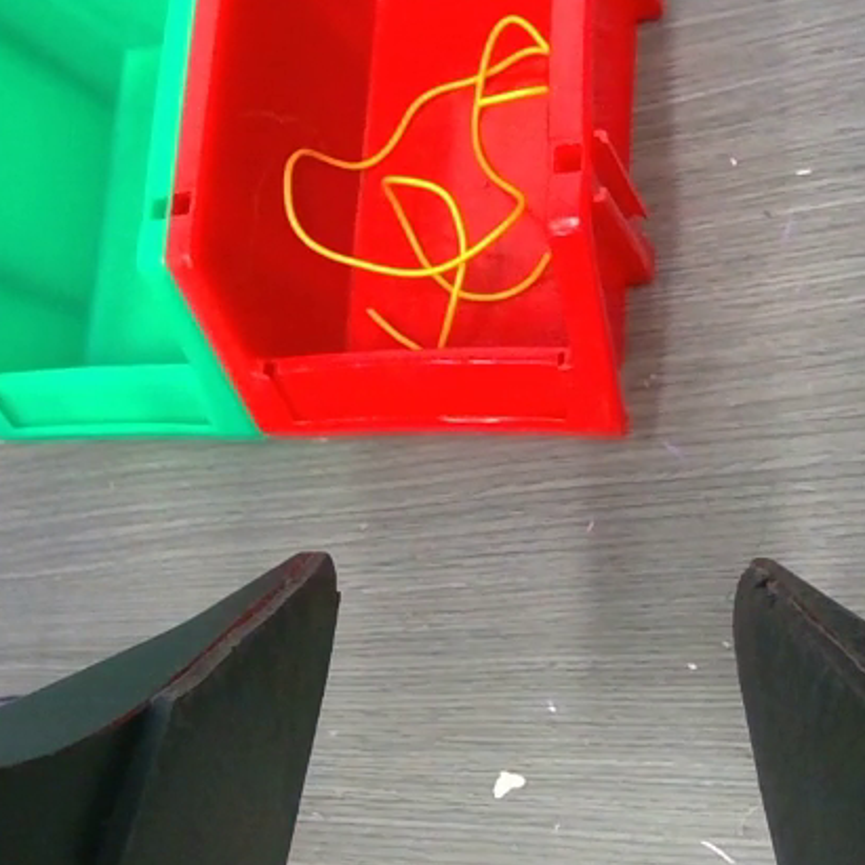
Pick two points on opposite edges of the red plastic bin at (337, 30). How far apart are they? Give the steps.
True size ≈ 12.8 cm
Edges: (175, 193), (636, 193)
Apparent size = 636 − 175 = 461 px
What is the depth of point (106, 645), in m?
0.340
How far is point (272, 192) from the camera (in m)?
0.279
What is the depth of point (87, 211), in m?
0.361
